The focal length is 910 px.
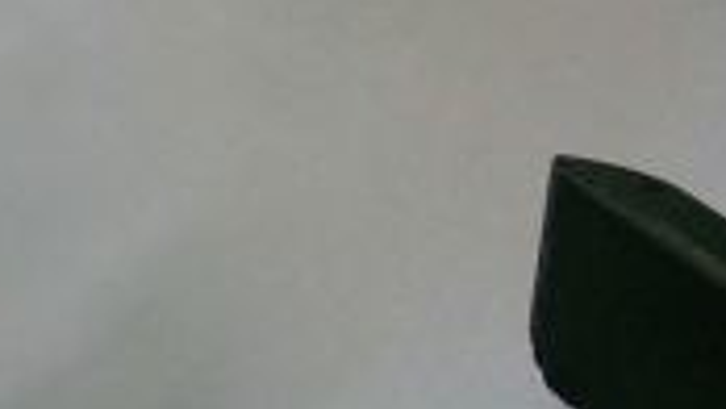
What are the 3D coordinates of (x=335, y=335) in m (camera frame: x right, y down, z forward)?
(-0.006, 0.027, 0.190)

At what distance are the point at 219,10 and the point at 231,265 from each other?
0.243 ft

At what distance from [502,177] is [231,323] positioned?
8.1 centimetres

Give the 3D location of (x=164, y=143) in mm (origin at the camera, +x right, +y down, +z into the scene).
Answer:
(-45, -14, 200)

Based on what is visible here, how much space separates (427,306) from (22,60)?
0.106 m

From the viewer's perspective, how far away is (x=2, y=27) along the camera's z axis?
0.663 feet

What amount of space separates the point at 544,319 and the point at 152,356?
3.63 inches

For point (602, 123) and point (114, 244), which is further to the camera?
point (602, 123)

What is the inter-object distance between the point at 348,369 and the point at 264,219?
0.037m

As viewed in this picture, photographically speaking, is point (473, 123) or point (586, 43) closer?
point (473, 123)

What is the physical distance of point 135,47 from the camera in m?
0.212

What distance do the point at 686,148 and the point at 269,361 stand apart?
5.29 inches

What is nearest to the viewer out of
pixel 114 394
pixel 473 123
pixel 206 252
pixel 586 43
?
pixel 114 394

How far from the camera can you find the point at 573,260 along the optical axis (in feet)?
0.321

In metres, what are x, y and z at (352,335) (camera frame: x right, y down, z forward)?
(-0.003, 0.027, 0.191)

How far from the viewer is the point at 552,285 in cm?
10.2

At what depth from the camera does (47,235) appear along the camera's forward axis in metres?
0.178

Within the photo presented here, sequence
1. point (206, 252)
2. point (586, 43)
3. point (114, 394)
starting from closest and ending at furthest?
1. point (114, 394)
2. point (206, 252)
3. point (586, 43)

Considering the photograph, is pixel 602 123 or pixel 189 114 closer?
pixel 189 114

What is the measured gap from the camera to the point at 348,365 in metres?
0.187

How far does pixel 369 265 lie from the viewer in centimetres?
20.2

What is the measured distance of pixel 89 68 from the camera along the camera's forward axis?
0.671ft

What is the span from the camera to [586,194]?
0.095 meters
